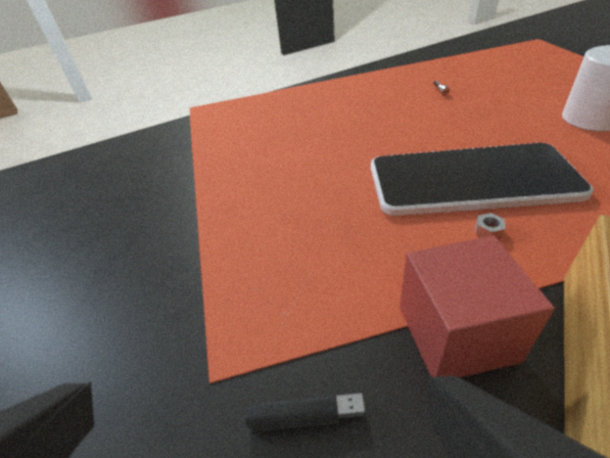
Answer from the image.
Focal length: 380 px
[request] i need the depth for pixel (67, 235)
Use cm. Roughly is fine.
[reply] 29 cm
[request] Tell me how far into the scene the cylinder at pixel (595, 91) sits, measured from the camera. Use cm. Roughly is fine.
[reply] 31 cm
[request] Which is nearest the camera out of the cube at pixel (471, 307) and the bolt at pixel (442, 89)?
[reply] the cube
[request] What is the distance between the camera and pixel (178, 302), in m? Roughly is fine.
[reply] 0.23 m
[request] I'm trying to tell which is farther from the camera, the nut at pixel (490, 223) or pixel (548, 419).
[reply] the nut at pixel (490, 223)
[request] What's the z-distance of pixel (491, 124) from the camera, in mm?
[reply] 352 mm
